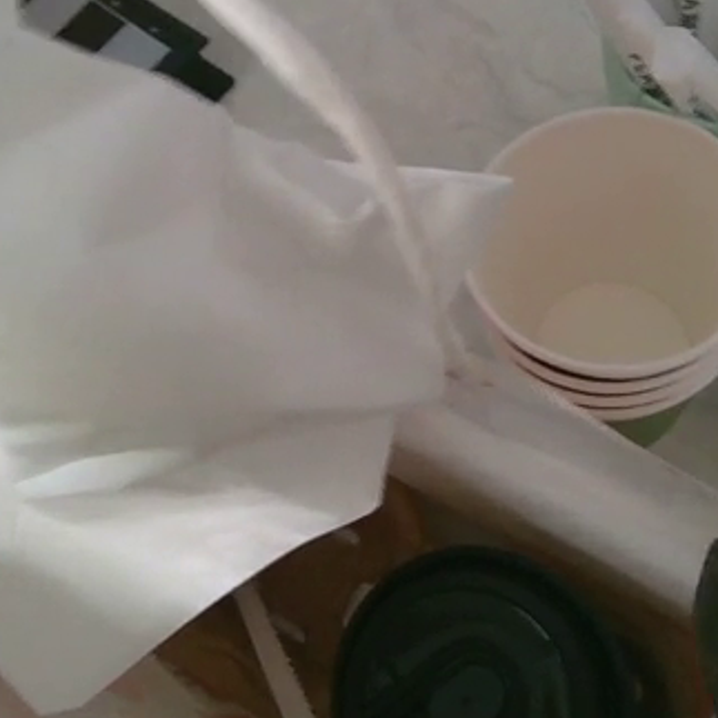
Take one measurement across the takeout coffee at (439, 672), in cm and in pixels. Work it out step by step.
Actual size ≈ 8.6 cm
Edge pixels: (334, 672), (632, 672)
Size in pixels = 632 - 334 = 298 px
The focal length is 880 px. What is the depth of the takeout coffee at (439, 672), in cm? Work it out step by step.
Distance = focal length × actual size / size in pixels = 880 × 8.6 / 298 = 25.4 cm
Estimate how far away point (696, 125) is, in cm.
26.4
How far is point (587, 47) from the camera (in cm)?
47.5
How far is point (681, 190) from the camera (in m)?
0.284
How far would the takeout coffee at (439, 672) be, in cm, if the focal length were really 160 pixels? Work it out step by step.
Distance = focal length × actual size / size in pixels = 160 × 8.6 / 298 = 4.6 cm
